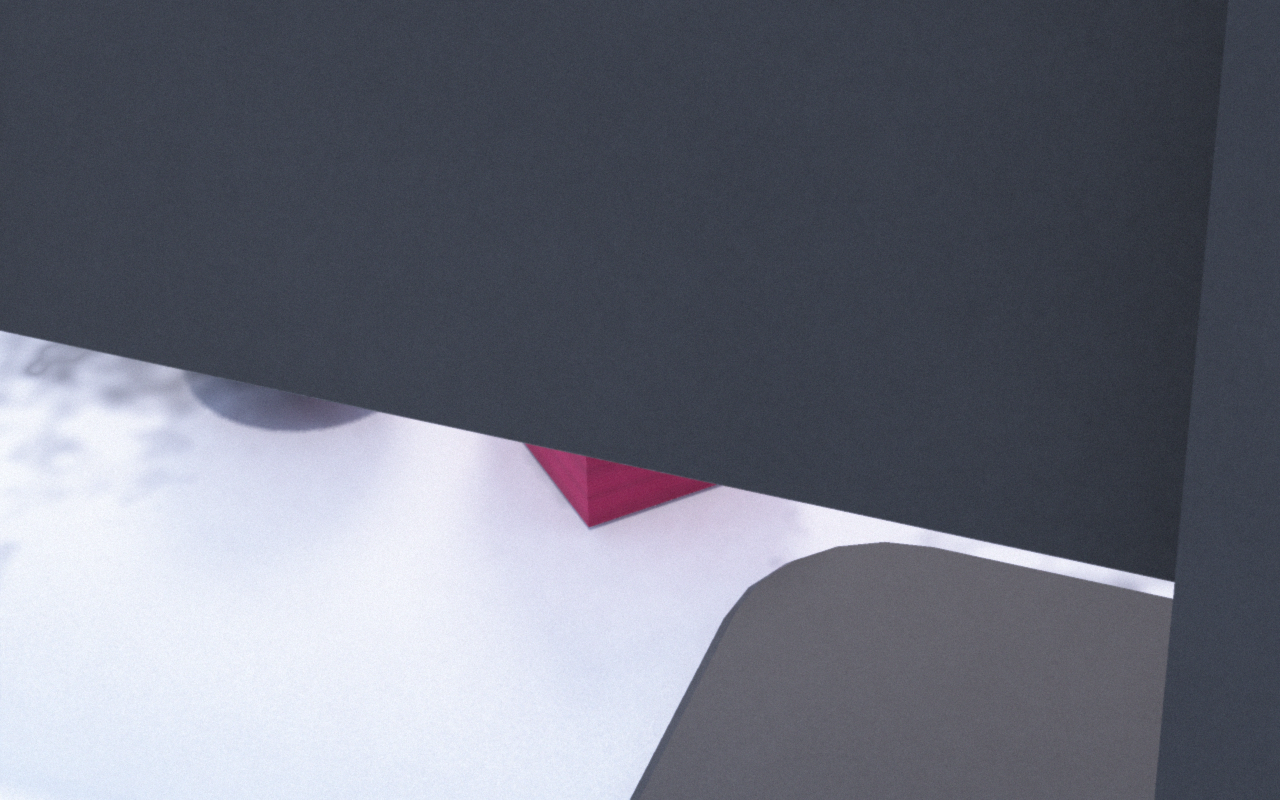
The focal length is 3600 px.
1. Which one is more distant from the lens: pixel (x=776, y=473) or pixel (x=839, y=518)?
Pixel (x=839, y=518), by depth.
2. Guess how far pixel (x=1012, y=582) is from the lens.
Estimated at 53.9 centimetres.
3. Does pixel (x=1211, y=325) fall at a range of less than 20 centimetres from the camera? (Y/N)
N
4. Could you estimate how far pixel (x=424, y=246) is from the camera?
42.8 centimetres or so.
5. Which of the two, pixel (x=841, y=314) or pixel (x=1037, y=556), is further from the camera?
Pixel (x=1037, y=556) lies farther out.
